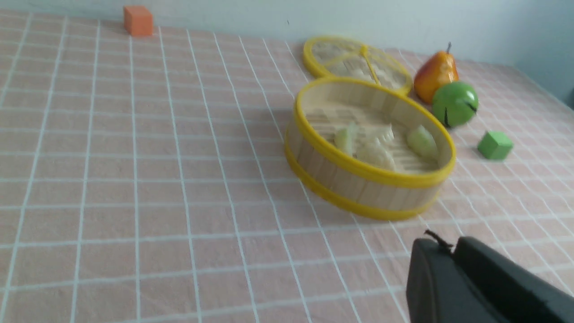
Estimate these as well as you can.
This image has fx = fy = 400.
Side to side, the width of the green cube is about two inches.
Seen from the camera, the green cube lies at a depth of twenty-seven inches.
